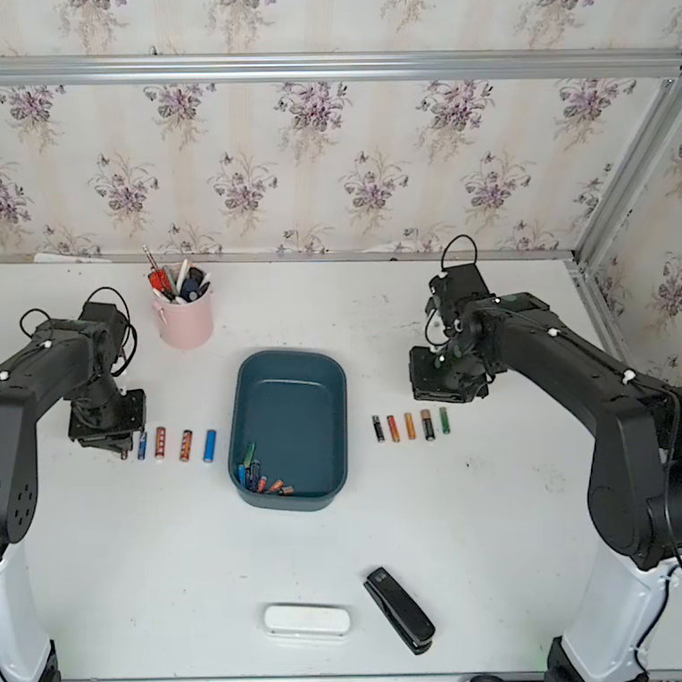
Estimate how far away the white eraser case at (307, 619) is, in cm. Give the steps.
Physical size ≈ 10.7 cm
Edge pixels: (263, 619), (351, 619)
Apparent size = 351 − 263 = 88 px
Focal length ≈ 650 px
Distance = focal length × physical size / apparent size = 650 × 10.7 / 88 = 79.0 cm
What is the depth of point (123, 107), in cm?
103.6
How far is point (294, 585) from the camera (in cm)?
85.3
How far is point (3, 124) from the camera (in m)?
1.052
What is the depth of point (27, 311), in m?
0.733
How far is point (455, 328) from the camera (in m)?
0.745
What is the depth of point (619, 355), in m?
1.142
